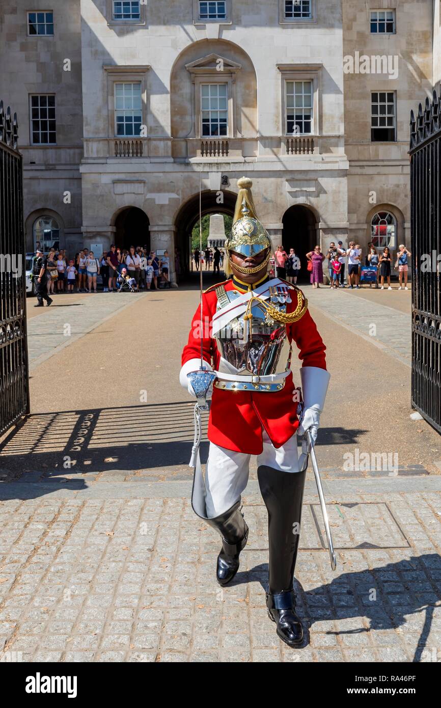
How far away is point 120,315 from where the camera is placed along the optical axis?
65.2ft

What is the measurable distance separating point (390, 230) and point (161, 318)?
64.5 feet

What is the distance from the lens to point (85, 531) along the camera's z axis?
506 centimetres

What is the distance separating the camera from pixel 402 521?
16.8 ft

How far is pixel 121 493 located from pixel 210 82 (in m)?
29.0

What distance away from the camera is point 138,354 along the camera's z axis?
12.6 metres

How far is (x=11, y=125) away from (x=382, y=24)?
3114cm

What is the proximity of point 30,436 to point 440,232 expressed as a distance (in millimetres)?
4206

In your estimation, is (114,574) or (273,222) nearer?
(114,574)

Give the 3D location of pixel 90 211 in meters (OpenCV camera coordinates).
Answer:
(-5.15, -5.66, 32.41)

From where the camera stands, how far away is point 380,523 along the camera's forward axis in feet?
16.8

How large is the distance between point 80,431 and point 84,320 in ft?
35.5

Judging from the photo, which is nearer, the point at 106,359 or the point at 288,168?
the point at 106,359

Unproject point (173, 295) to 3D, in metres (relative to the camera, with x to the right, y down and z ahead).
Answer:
(-1.58, -2.00, 27.70)

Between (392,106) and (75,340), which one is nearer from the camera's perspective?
(75,340)

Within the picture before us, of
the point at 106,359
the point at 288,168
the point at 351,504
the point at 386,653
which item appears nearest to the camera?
the point at 386,653

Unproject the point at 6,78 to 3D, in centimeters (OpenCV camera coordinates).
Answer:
(-908, -1170, 3459)

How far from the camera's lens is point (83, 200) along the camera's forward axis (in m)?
32.2

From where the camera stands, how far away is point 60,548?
478cm

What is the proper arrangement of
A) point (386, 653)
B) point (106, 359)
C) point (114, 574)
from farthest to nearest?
1. point (106, 359)
2. point (114, 574)
3. point (386, 653)

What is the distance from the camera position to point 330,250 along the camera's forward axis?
31.3m

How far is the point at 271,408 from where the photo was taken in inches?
157

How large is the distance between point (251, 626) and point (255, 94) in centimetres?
3096
